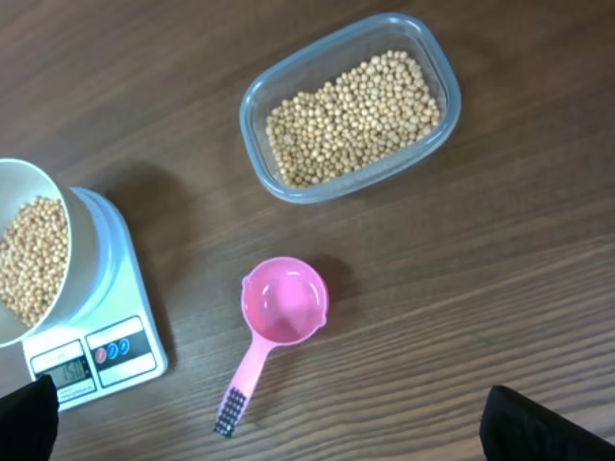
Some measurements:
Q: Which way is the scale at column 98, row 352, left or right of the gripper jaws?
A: Aligning the TCP with the scale at column 98, row 352 requires a shift to the left.
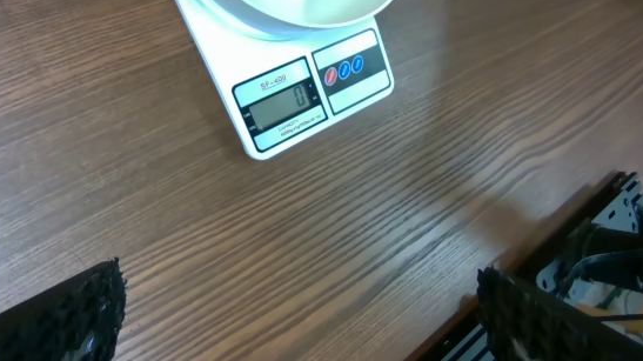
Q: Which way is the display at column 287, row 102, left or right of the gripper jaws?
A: Aligning the TCP with the display at column 287, row 102 requires a shift to the left.
